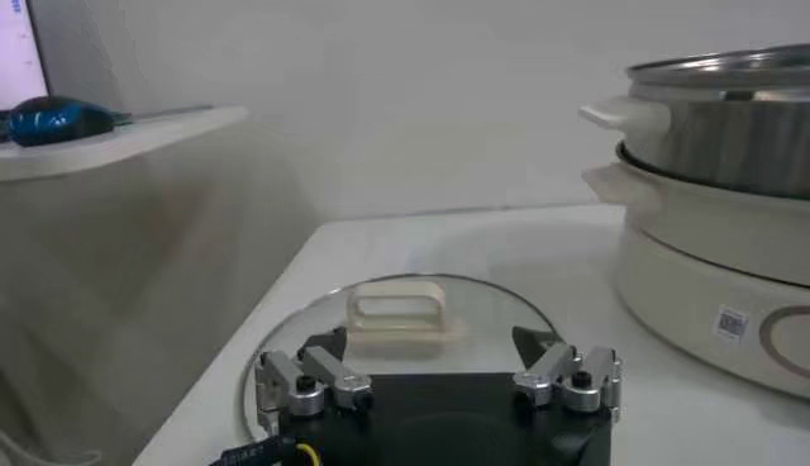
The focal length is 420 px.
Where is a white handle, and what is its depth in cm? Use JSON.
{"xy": [625, 114], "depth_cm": 30.6}
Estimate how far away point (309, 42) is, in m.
0.62
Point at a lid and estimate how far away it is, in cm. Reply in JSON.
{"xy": [437, 300], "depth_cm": 33.9}
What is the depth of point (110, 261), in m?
0.78
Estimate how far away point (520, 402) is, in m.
0.15
